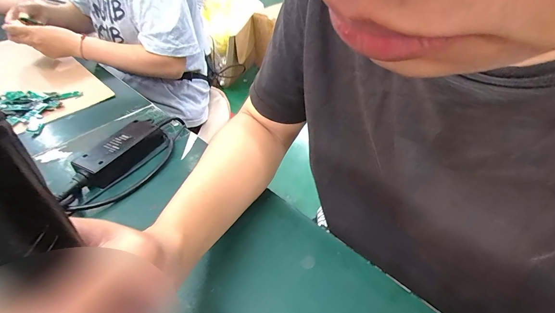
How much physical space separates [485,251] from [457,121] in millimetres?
106

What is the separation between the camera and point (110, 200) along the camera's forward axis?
36.6 cm

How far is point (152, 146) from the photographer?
1.438 ft

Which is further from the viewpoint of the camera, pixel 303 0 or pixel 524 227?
pixel 303 0

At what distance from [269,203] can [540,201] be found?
0.237 metres

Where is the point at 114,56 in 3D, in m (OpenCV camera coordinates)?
(-0.377, -0.231, 0.665)

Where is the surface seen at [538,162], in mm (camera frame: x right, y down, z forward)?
(146, 3, 161)

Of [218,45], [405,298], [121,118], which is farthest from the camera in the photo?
[218,45]

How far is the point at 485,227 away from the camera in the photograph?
7.99 inches

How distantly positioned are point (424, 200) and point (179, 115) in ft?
2.342

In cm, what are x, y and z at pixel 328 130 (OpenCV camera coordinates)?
(5.4, -2.7, 30.4)

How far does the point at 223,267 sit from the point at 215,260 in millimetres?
11

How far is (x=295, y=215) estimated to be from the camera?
333 mm

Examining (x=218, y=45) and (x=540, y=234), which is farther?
(x=218, y=45)

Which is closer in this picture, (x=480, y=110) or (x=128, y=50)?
(x=480, y=110)

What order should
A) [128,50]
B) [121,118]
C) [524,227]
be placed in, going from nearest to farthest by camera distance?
[524,227] < [121,118] < [128,50]

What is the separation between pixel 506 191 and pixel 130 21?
78.6cm

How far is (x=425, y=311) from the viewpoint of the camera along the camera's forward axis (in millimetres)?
252

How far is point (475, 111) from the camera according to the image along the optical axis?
166mm

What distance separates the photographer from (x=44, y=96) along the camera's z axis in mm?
563

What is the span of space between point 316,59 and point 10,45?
1.055m

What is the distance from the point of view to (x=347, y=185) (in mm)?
313

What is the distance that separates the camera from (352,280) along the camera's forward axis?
0.916 feet
